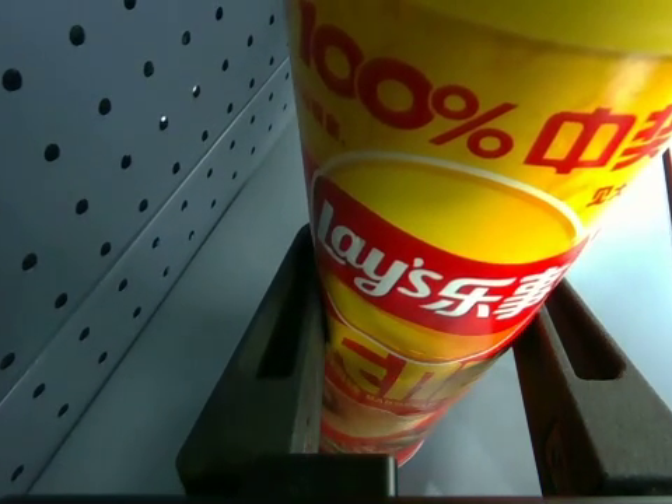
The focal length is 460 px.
distance from camera to the spot at pixel (433, 384): 9.3 centimetres.
depth reading for the spot at pixel (168, 403): 21.0 centimetres.
the spot at pixel (195, 251) vs the spot at pixel (333, 216) closest: The spot at pixel (333, 216).
distance camera to the spot at pixel (550, 241): 6.0 centimetres.
depth to the spot at pixel (602, 304): 25.7 centimetres.
